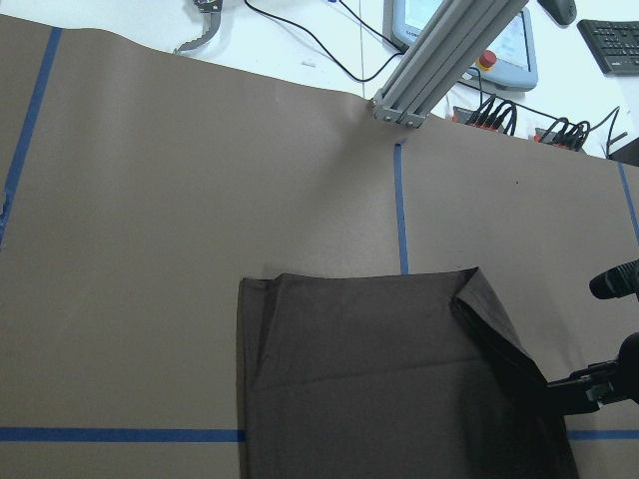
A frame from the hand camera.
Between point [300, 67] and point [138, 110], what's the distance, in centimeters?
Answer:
Best guess: 31.4 cm.
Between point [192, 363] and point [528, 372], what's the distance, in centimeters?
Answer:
Best guess: 36.1 cm.
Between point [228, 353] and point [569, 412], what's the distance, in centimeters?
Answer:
Best guess: 35.1 cm.
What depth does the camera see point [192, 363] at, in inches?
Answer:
Roughly 16.4 in.
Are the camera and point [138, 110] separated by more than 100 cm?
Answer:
no
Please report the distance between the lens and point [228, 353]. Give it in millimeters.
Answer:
Estimated at 430 mm.
